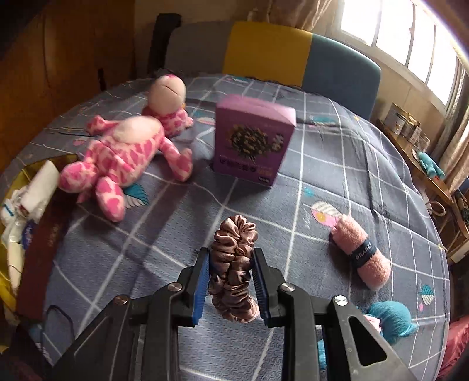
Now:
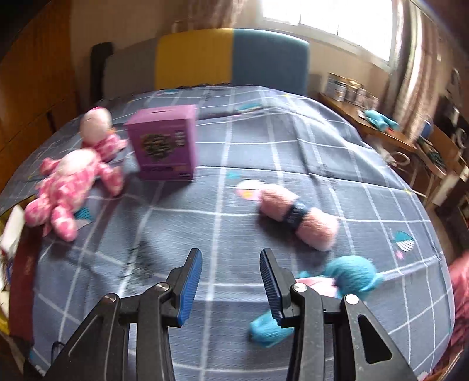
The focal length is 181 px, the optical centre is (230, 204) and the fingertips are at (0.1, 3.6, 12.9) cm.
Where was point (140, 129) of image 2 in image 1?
[234, 118]
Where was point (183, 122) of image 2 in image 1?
[287, 127]
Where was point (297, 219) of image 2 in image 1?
[363, 257]
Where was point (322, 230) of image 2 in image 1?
[381, 274]
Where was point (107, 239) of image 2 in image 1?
[166, 232]
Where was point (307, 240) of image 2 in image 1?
[365, 279]
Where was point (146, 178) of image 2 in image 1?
[220, 171]
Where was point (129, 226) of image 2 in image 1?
[195, 223]
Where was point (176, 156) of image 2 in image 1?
[264, 158]
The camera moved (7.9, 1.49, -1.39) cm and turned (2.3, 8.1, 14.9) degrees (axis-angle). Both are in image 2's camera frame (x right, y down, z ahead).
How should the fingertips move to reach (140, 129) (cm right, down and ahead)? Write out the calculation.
Same point in image 1: (234, 118)
Lens distortion: too large to triangulate
Estimated depth: about 21.8 cm
Right of the camera: about -12.8 cm
Down from the camera: about -10.7 cm
Offset = (right, down, depth) - fingertips = (-12.8, -10.7, 21.8) - (0.1, 3.6, 12.9) = (-12.9, -14.3, 8.9) cm
Between the fingers? no
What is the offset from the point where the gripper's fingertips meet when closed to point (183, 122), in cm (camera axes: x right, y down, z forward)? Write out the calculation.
Same point in image 1: (287, 127)
Lens distortion: too large to triangulate
Estimated depth: about 21.7 cm
Right of the camera: about -6.3 cm
Down from the camera: about -10.9 cm
Offset = (right, down, depth) - fingertips = (-6.3, -10.9, 21.7) - (0.1, 3.6, 12.9) = (-6.4, -14.5, 8.8) cm
Between the fingers? no
